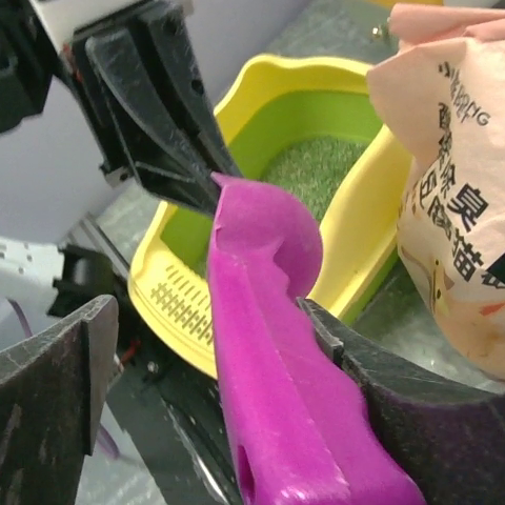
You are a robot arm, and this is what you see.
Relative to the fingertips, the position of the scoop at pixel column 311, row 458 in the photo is lower.
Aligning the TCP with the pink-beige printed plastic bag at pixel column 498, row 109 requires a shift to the right.
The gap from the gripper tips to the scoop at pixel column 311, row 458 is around 0.09 metres.
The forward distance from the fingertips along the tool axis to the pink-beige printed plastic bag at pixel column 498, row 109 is 0.13 metres.
